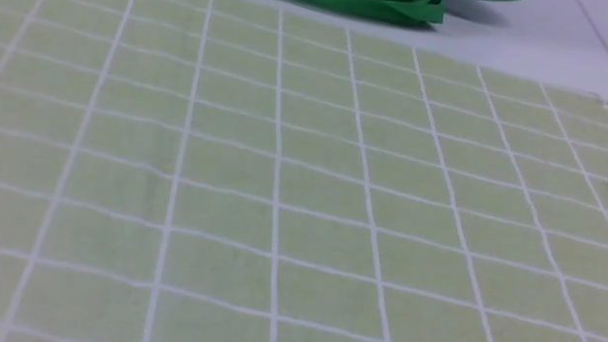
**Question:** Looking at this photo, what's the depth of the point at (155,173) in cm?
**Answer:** 40.5

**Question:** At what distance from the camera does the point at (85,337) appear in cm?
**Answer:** 30.9

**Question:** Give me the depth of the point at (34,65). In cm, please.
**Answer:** 45.2

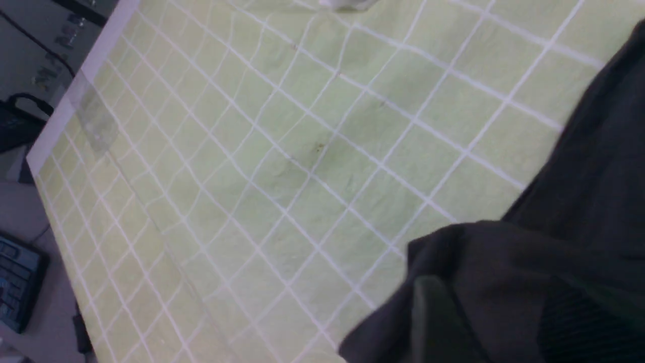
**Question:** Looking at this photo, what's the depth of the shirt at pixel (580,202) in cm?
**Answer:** 24.8

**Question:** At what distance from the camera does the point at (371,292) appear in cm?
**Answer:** 31.4

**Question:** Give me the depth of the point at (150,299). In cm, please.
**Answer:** 44.3

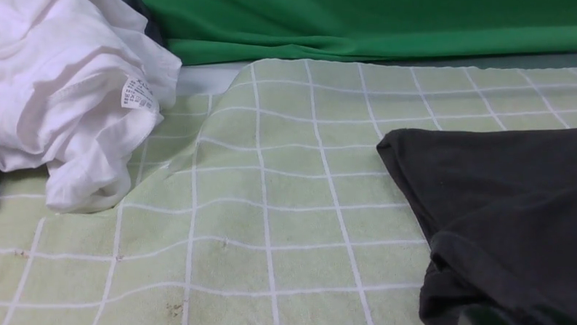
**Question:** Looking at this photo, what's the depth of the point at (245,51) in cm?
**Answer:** 63.3

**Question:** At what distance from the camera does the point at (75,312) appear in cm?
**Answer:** 33.9

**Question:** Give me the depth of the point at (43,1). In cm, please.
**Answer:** 48.2

